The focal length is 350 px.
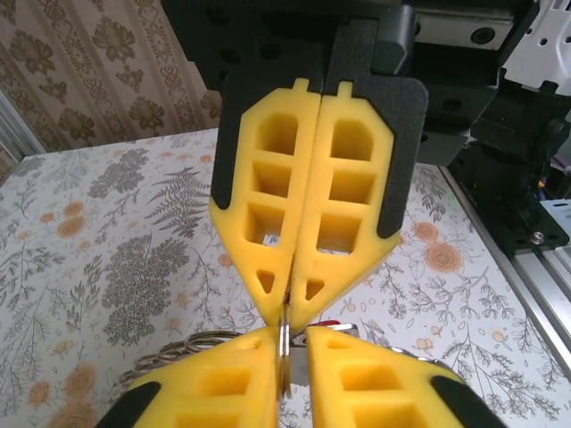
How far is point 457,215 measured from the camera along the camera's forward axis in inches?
16.80

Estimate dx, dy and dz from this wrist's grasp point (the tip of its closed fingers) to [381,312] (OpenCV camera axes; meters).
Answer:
(0.092, 0.064, 0.256)

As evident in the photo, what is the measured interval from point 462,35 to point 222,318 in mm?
333

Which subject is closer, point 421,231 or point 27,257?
point 421,231

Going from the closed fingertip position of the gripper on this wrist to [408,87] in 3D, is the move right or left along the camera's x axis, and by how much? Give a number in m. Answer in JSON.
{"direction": "right", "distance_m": 0.028}

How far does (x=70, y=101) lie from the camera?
0.641m

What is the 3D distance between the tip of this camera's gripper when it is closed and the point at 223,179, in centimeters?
4.8

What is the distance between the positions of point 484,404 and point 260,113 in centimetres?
7.9

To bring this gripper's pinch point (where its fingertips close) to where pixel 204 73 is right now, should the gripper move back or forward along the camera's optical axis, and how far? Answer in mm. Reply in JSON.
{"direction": "forward", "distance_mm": 26}

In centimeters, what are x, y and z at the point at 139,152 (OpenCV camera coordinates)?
(-26.5, -11.1, 61.5)

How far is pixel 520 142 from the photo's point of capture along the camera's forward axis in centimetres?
34.2

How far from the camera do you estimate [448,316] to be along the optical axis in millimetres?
338

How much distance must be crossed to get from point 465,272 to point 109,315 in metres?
0.393

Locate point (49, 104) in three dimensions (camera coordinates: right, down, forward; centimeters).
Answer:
(-44.8, -20.6, 64.4)

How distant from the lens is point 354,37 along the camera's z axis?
0.290 ft

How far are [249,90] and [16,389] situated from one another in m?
0.407

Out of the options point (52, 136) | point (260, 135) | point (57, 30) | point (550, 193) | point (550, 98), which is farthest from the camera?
point (52, 136)

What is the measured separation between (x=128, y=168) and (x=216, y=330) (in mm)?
357

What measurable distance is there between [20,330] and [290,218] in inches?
17.26

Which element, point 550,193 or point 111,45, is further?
point 111,45

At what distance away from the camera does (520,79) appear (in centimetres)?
32.2

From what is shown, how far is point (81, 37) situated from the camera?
567mm

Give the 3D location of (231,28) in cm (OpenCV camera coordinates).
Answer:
(-1.7, -5.4, 10.1)

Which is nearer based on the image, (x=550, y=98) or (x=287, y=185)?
(x=287, y=185)

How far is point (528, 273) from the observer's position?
361 millimetres

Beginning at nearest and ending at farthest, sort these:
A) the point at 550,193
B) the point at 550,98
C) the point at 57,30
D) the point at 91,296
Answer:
the point at 550,98, the point at 91,296, the point at 550,193, the point at 57,30

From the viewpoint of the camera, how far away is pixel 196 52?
112mm
